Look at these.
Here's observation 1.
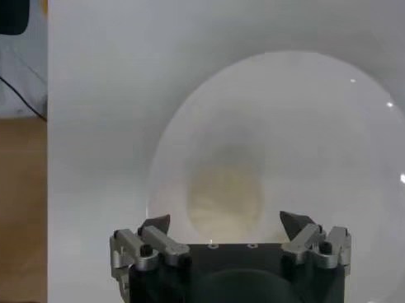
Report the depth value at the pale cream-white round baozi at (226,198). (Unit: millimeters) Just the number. 295
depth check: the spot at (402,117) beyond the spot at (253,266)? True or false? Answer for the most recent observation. true
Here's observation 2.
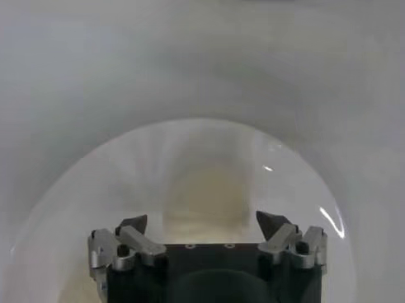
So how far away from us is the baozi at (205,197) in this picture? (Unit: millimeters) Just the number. 248
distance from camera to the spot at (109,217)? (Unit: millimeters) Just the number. 226
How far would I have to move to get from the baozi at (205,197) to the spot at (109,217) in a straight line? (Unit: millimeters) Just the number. 86
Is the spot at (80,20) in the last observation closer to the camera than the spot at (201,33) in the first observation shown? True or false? true
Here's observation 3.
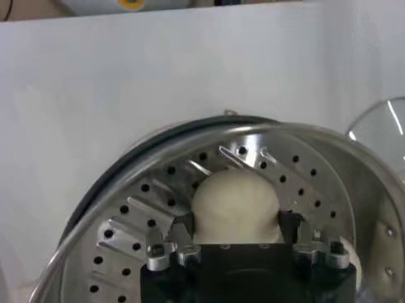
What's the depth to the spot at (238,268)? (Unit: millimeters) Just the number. 142
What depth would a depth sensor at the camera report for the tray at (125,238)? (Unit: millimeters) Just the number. 223
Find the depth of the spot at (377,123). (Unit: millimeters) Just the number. 436
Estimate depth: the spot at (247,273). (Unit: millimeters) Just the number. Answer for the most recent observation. 137
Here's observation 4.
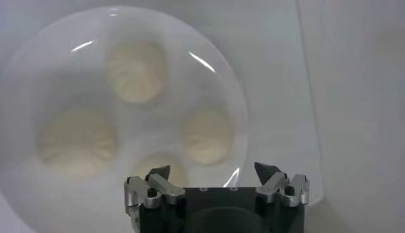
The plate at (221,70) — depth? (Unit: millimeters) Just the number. 316
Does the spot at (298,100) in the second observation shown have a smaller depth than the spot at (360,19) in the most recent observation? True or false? true
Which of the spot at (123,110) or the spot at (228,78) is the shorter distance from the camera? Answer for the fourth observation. spot at (123,110)
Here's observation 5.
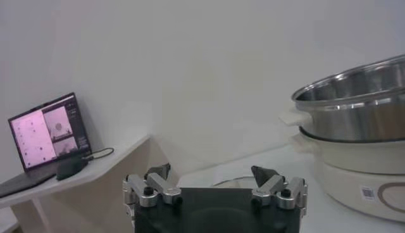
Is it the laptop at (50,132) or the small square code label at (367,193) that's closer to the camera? small square code label
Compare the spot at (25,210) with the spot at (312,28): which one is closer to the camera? spot at (312,28)
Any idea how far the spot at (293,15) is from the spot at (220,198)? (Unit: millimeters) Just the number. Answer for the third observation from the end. 299
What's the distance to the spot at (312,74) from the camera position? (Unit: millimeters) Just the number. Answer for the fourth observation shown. 411
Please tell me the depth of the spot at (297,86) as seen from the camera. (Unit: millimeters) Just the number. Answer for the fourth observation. 404
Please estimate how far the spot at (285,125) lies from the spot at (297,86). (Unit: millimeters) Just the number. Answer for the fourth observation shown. 83
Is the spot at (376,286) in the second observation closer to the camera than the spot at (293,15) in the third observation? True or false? true
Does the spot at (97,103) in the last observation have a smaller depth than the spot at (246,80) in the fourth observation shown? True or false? false
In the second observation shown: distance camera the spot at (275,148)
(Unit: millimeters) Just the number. 248
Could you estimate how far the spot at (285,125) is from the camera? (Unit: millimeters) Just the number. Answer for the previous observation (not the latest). 388
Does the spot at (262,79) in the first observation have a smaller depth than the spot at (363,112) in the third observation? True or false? true
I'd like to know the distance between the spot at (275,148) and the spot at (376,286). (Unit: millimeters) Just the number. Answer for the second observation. 210
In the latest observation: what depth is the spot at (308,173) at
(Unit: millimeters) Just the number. 552
